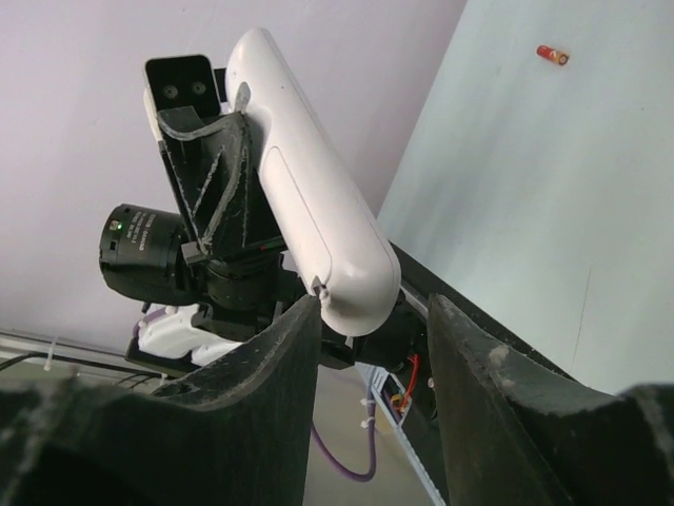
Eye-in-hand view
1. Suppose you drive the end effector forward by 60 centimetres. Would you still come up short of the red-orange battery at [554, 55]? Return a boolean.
False
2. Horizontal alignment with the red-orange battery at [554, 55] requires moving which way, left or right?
Right
